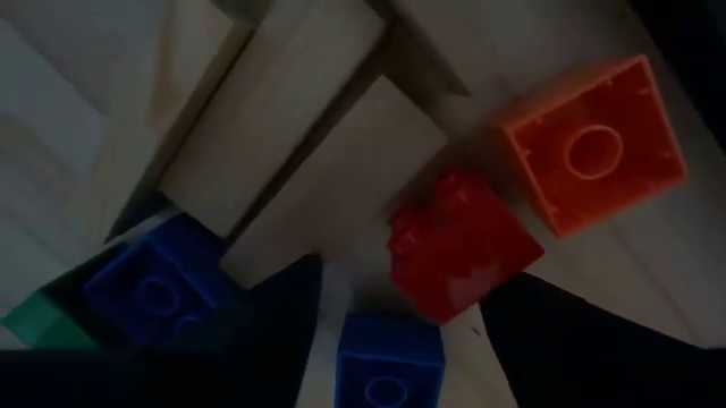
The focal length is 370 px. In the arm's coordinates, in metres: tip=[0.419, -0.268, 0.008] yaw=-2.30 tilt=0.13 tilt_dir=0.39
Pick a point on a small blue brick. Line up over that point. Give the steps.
Small blue brick: pixel (391, 362)
Where the gripper would land: (401, 267)
Error right in the image: about -0.001 m
Error up in the image: about -0.025 m
Image right, in the arm's axes = (cos(yaw), sin(yaw)) = (cos(-2.30), sin(-2.30)) = (-0.666, -0.746)
Image up, in the arm's axes = (-sin(yaw), cos(yaw)) = (0.746, -0.666)
Move = error right * image right + error up * image up = -0.001 * (-0.666, -0.746) + (-0.025) * (0.746, -0.666) = (-0.018, 0.017) m
Goal = tip + move = (0.419, -0.268) + (-0.018, 0.017) = (0.401, -0.251) m
Distance to move = sqrt((-0.018)^2 + 0.017^2) = 0.025 m
Lined up already (within 0.02 m)? 0.025 >= 0.02, so no
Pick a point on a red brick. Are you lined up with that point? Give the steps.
Red brick: pixel (459, 248)
Where the gripper would land: (401, 267)
Error right in the image: about 0.014 m
Error up in the image: about 0.015 m
Image right, in the arm's axes = (cos(yaw), sin(yaw)) = (cos(-2.30), sin(-2.30)) = (-0.666, -0.746)
Image up, in the arm's axes = (-sin(yaw), cos(yaw)) = (0.746, -0.666)
Move = error right * image right + error up * image up = 0.014 * (-0.666, -0.746) + 0.015 * (0.746, -0.666) = (0.002, -0.020) m
Goal = tip + move = (0.419, -0.268) + (0.002, -0.020) = (0.421, -0.288) m
Distance to move = sqrt(0.002^2 + (-0.020)^2) = 0.02010 m
Lined up (within 0.02 m)? 0.02010 >= 0.02, so no
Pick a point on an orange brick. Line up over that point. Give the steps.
Orange brick: pixel (592, 145)
Where the gripper would land: (401, 267)
Error right in the image: about 0.044 m
Error up in the image: about 0.038 m
Image right, in the arm's axes = (cos(yaw), sin(yaw)) = (cos(-2.30), sin(-2.30)) = (-0.666, -0.746)
Image up, in the arm's axes = (-sin(yaw), cos(yaw)) = (0.746, -0.666)
Move = error right * image right + error up * image up = 0.044 * (-0.666, -0.746) + 0.038 * (0.746, -0.666) = (-0.001, -0.058) m
Goal = tip + move = (0.419, -0.268) + (-0.001, -0.058) = (0.418, -0.326) m
Distance to move = sqrt((-0.001)^2 + (-0.058)^2) = 0.058 m
Lined up already (within 0.02 m)? 0.058 >= 0.02, so no
